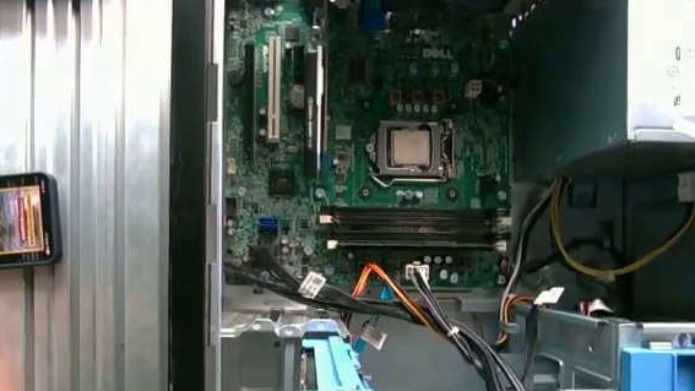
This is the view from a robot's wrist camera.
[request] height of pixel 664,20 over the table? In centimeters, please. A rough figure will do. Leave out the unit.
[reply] 15
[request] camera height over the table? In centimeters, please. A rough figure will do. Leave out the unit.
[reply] 43
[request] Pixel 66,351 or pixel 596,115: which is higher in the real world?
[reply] pixel 596,115
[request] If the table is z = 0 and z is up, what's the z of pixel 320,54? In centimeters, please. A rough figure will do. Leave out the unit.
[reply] 8
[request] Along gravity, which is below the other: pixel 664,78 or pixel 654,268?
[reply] pixel 654,268
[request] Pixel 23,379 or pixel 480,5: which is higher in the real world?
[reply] pixel 480,5
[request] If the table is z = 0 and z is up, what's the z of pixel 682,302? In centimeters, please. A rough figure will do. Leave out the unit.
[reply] 7
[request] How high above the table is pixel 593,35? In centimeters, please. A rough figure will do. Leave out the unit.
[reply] 12
